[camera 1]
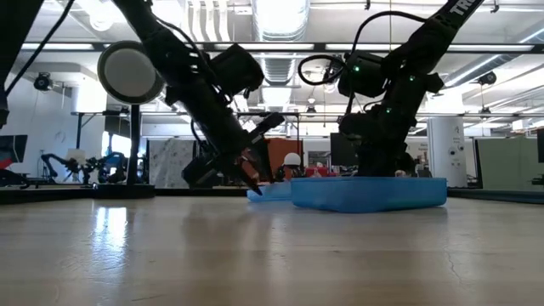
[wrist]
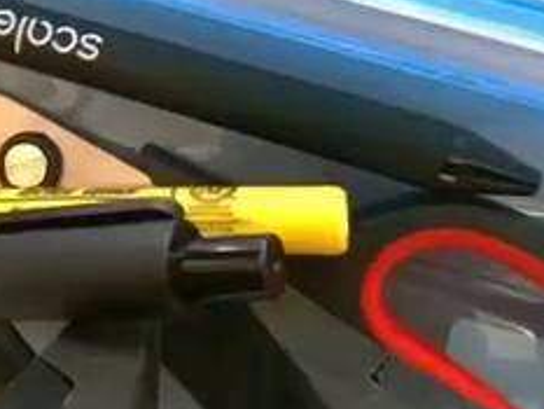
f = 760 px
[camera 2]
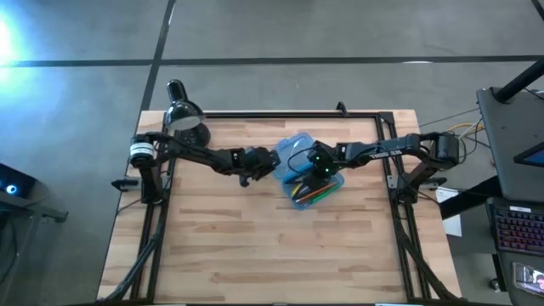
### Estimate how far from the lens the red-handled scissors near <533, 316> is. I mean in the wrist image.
12.1 centimetres

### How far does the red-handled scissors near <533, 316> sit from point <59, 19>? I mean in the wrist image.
8.3 centimetres

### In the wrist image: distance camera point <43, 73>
11.5 centimetres

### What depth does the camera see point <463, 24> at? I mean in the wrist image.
12.1 centimetres

